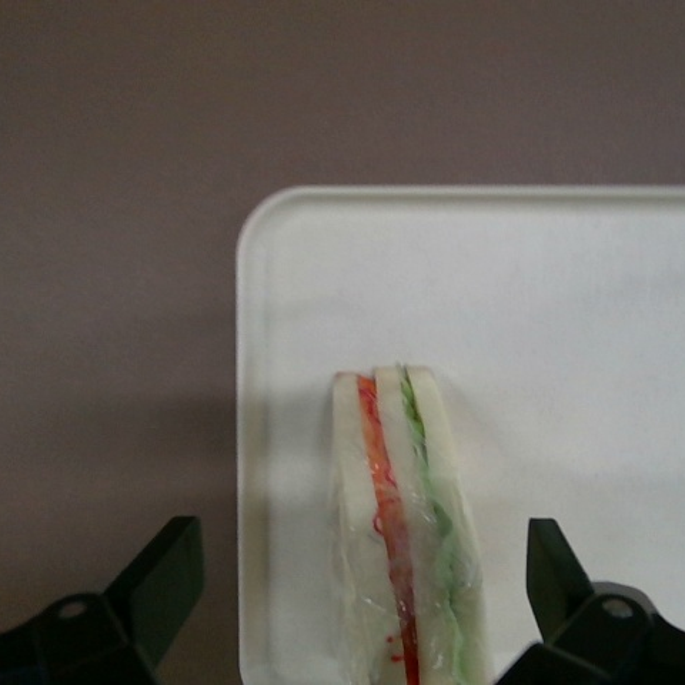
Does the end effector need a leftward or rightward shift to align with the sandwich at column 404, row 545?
right
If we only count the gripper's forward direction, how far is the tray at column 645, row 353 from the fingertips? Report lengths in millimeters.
106
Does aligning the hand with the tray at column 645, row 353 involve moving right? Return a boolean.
True
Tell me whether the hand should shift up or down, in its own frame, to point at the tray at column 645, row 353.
up
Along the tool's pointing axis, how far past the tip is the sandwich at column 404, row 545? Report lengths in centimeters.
2.3
